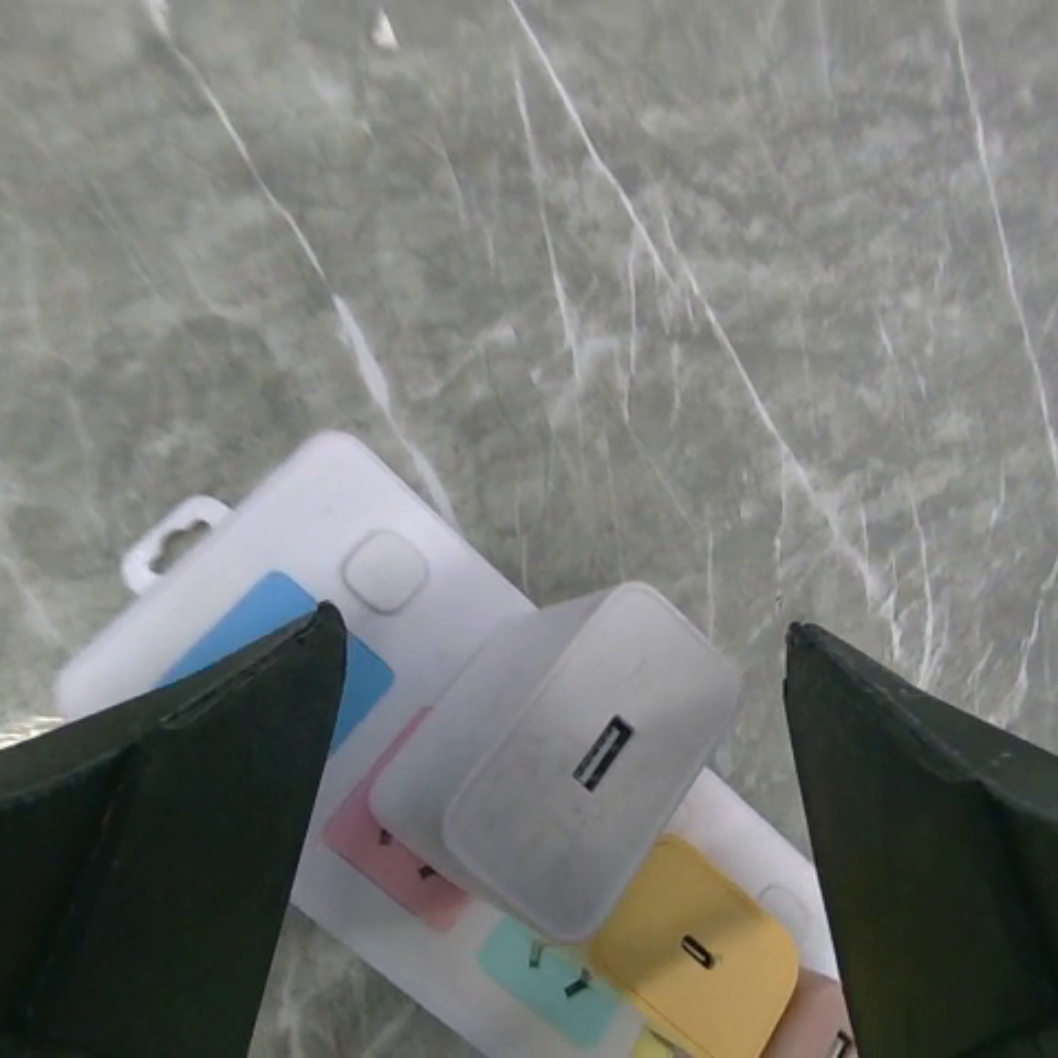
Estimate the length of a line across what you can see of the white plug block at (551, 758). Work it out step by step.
Physical span: about 5.5 cm
Endpoints: (466, 887), (660, 597)
Apparent span = sqrt((660 - 466)^2 + (887 - 597)^2) = 349 px
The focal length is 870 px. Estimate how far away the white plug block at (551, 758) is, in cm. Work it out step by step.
Distance from the camera = focal length * physical span / apparent span = 870 * 5.5 / 349 = 13.7 cm
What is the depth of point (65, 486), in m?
0.188
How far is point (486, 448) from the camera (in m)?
0.232
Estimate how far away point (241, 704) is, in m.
0.108
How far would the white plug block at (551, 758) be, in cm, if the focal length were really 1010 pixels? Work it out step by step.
Distance from the camera = focal length * physical span / apparent span = 1010 * 5.5 / 349 = 15.9 cm
